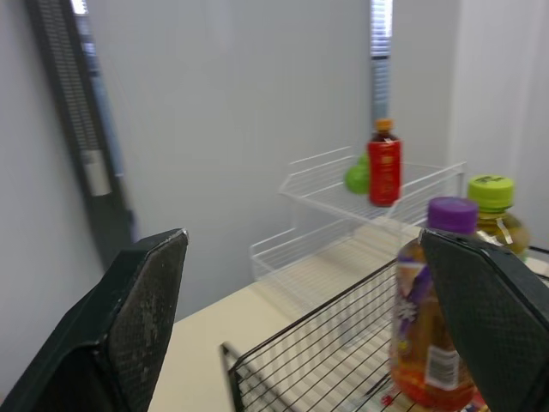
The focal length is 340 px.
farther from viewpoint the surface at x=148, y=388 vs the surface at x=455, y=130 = surface at x=455, y=130
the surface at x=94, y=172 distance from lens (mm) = 554
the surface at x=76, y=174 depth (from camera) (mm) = 560
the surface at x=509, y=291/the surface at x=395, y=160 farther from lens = surface at x=395, y=160
